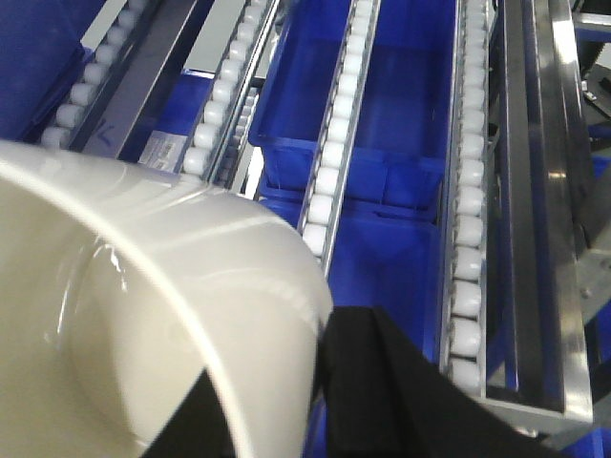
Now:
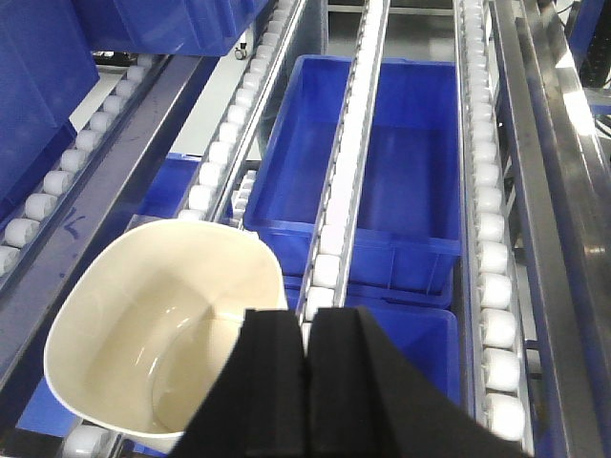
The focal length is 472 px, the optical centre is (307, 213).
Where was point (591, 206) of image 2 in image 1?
[561, 130]
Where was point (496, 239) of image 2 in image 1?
[476, 157]
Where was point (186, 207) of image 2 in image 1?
[202, 121]
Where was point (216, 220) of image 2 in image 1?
[228, 135]
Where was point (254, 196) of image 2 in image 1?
[259, 112]
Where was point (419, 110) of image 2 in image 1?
[421, 30]
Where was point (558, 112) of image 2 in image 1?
[545, 40]
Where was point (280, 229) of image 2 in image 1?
[282, 145]
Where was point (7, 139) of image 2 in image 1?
[36, 52]
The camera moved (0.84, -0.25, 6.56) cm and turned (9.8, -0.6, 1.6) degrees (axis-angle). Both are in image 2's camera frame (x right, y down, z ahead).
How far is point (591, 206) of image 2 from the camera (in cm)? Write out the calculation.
Same point in image 1: (561, 130)
Lens distortion: small
Without the rotation = (561, 130) rotated by (-9.8, 0.6, -1.6) degrees = (562, 204)
Shift in x = 562 - 591 = -29 px
Pixels from centre = 562 - 307 = 255 px
Depth = (focal length * move right - pixels from centre * move ahead) / shift = (472 * 0.84 - 255 * 6.56) / (-29) = (396.48 - 1672.8) / (-29) = -1276.32 / (-29) = 44.0 cm
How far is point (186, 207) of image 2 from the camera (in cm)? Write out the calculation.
Same point in image 1: (202, 121)
Lens distortion: small
Without the rotation = (202, 121) rotated by (-9.8, 0.6, -1.6) degrees = (208, 206)
Shift in x = 208 - 186 = 22 px
Pixels from centre = 208 - 307 = -99 px
Depth = (focal length * move right - pixels from centre * move ahead) / shift = (472 * 0.84 - (-99) * 6.56) / 22 = (396.48 - (-649.44)) / 22 = 1045.92 / 22 = 47.5 cm
